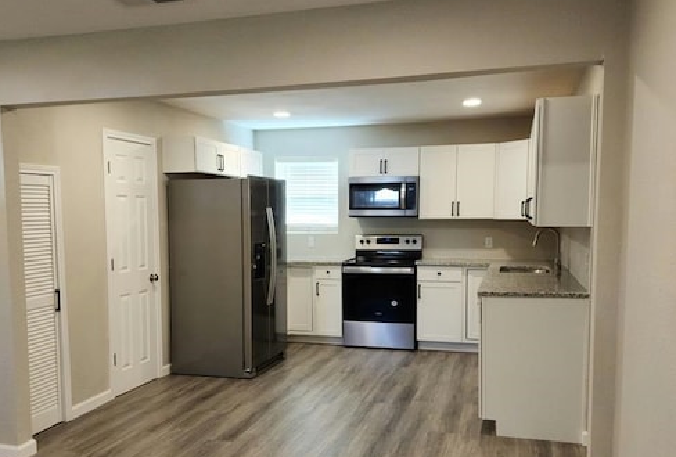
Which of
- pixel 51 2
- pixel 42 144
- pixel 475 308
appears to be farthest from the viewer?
pixel 475 308

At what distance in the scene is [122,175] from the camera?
4.37 meters

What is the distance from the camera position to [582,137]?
308cm

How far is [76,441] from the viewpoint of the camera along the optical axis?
3.51 metres

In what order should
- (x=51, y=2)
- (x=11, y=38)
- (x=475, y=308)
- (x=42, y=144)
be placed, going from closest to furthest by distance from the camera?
(x=51, y=2) → (x=11, y=38) → (x=42, y=144) → (x=475, y=308)

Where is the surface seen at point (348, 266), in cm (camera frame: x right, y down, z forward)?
(10, 41, 582)

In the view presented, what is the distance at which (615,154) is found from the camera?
2.39 metres

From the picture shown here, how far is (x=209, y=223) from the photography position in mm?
4897

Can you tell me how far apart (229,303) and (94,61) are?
256 centimetres

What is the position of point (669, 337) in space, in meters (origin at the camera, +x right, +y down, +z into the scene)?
(0.98, 0.32, 1.68)

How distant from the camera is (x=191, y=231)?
494 centimetres

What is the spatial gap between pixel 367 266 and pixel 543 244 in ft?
6.18

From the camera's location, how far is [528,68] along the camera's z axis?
2473 millimetres

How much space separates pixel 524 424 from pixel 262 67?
2755 millimetres

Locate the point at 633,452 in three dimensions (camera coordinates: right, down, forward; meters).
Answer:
(1.09, 0.83, 2.10)

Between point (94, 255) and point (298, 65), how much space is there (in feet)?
7.84

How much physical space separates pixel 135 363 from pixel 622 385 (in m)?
3.71

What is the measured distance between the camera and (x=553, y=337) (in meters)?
3.48

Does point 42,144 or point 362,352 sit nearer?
point 42,144

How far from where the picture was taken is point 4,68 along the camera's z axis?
3067 millimetres

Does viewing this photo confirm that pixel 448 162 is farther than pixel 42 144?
Yes

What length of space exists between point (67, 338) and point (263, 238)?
6.32 feet
